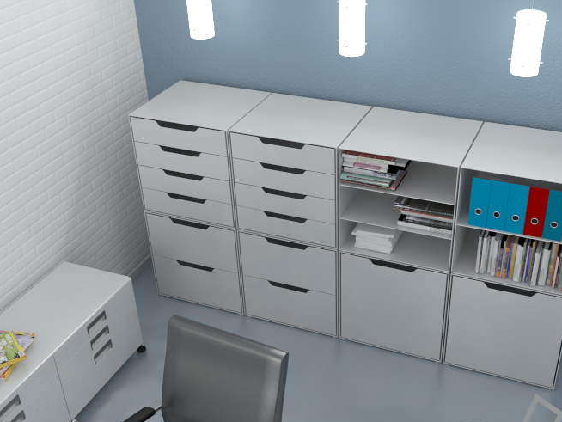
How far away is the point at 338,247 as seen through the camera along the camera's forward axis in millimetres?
3842

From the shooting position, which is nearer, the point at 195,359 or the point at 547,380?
the point at 195,359

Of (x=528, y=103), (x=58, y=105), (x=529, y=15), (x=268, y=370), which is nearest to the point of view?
(x=268, y=370)

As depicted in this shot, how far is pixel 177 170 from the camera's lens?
4.02m

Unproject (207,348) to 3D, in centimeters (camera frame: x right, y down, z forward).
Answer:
(-26, 50, 274)

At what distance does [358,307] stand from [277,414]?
4.52 ft

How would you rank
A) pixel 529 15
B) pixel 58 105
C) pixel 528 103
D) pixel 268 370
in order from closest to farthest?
pixel 268 370 < pixel 529 15 < pixel 528 103 < pixel 58 105

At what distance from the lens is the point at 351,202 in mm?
3864

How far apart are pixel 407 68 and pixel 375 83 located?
198 millimetres

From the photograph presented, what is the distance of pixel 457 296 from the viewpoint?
144 inches

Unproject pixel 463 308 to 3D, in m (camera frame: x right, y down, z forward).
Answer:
(0.90, 0.48, 3.69)

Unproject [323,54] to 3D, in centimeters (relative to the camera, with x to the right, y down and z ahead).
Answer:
(22, -81, 397)

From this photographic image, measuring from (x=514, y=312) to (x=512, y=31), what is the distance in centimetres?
132

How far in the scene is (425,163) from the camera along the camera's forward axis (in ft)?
12.4

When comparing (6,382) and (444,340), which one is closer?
(6,382)

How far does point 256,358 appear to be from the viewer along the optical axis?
264cm

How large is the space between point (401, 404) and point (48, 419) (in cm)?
165

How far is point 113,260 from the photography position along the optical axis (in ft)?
14.9

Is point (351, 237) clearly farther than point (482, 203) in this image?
Yes

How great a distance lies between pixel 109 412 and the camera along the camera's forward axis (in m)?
3.73

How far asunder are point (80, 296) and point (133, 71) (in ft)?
4.52

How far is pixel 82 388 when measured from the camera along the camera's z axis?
144 inches

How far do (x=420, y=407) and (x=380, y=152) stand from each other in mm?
1256
